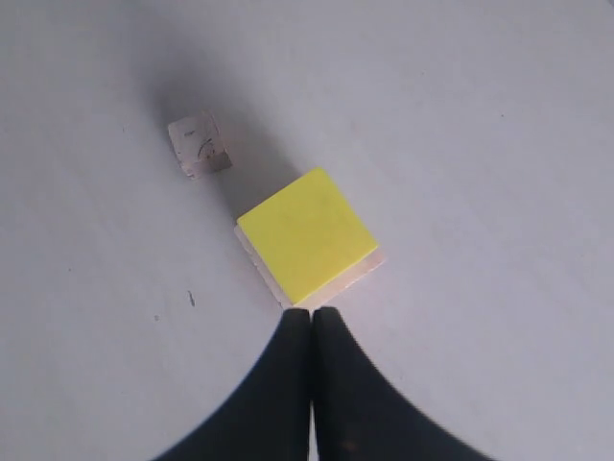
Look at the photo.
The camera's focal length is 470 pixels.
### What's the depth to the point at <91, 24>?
~458 millimeters.

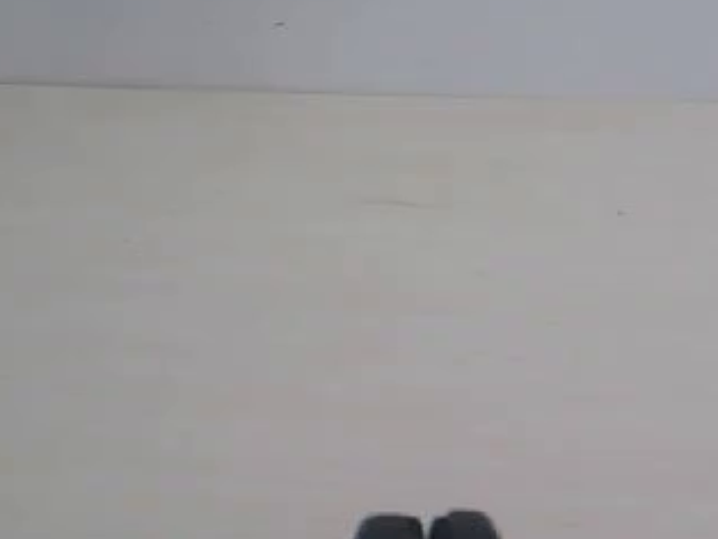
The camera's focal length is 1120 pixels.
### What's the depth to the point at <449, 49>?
~692 millimeters.

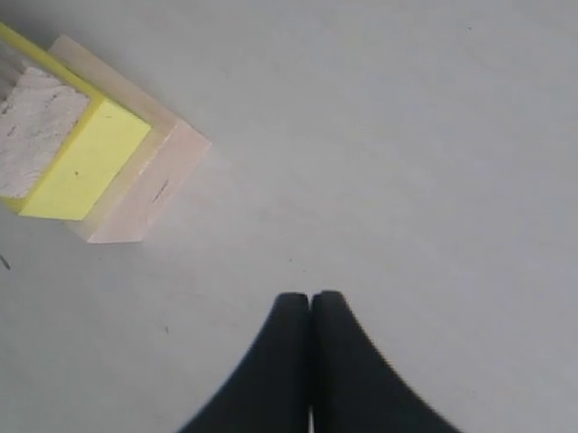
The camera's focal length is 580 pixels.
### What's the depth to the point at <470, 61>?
~366 millimeters.

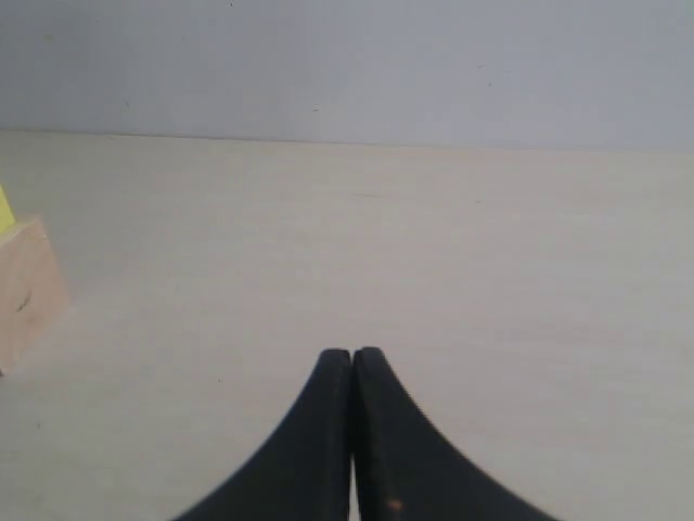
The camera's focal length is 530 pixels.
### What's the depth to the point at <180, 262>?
~472 millimeters.

